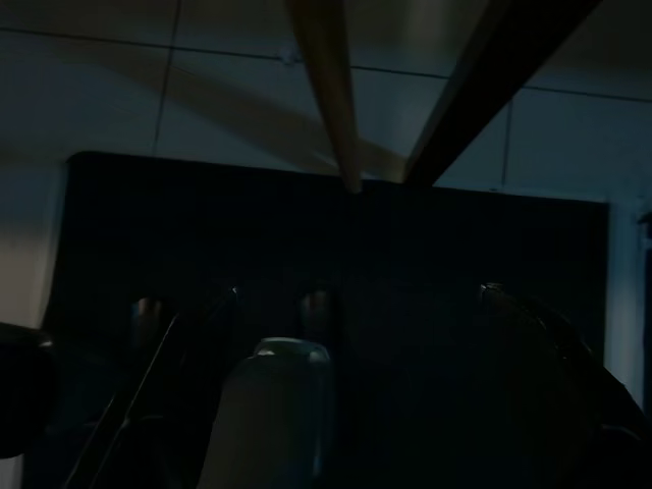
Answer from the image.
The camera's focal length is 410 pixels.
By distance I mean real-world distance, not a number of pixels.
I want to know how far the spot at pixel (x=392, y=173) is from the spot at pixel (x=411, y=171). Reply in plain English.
It comes to 7.7 cm.

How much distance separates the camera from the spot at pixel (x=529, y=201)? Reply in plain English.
It's roughly 65.1 cm from the lens.

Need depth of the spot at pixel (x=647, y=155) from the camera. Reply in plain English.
About 65.2 cm from the camera.

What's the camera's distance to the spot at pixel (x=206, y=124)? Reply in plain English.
It's 68.7 cm away.

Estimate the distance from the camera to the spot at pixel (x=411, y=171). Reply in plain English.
I'd estimate 58.6 cm.

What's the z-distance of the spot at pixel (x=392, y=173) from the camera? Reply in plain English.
Around 66.1 cm.

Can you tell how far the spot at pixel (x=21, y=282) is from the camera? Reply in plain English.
That's 66.3 cm.

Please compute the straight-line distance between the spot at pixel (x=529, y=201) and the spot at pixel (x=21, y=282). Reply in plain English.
approx 83.7 cm

